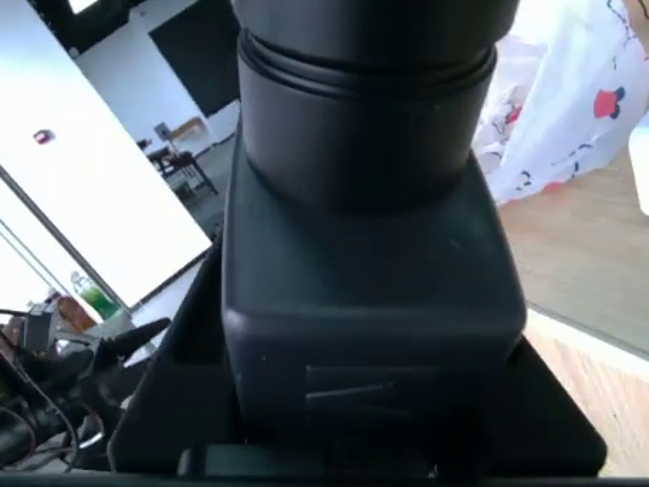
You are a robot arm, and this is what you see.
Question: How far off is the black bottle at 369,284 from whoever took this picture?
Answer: 0.062 m

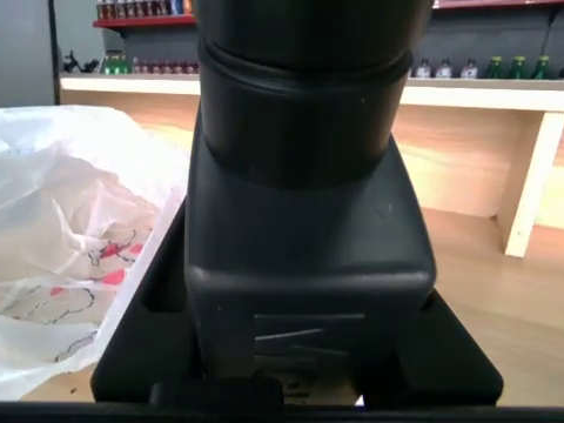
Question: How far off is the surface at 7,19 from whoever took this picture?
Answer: 0.608 m

